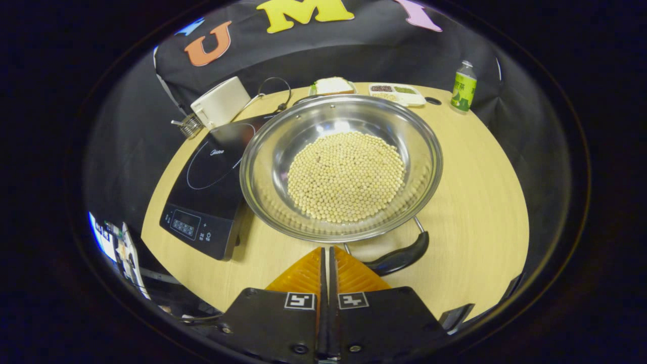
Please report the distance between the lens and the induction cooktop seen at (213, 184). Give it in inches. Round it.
Roughly 10 in.
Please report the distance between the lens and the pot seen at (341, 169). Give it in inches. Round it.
Roughly 10 in.
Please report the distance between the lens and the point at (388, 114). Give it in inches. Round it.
Roughly 9 in.
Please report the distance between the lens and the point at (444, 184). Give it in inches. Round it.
Roughly 9 in.
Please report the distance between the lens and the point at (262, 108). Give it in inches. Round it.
Roughly 20 in.
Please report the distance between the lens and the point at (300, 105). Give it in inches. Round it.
Roughly 10 in.
